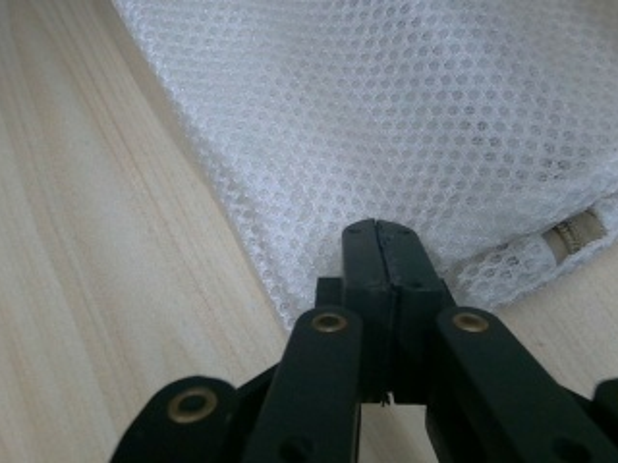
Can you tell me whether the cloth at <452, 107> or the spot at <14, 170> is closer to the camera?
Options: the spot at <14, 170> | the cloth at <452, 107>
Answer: the cloth at <452, 107>
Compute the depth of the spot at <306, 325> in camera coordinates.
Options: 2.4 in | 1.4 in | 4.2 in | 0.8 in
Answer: 2.4 in
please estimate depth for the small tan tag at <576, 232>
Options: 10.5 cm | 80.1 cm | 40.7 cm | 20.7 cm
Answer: 10.5 cm
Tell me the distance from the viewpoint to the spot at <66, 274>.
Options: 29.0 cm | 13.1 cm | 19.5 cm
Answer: 13.1 cm
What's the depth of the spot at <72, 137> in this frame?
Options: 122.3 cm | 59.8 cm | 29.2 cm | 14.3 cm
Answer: 14.3 cm
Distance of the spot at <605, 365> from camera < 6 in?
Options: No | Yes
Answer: Yes
